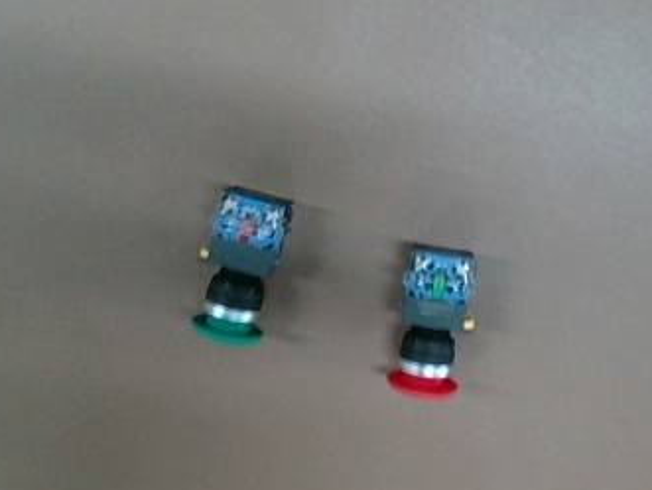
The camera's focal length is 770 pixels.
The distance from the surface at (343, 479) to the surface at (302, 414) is 1.8 inches.
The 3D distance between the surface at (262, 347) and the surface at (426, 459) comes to 4.5 inches.
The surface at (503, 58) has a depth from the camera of 15.1 inches.
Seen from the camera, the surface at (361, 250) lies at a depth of 16.3 inches.
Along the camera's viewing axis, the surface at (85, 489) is 18.3 inches out.
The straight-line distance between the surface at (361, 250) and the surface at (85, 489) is 8.6 inches.
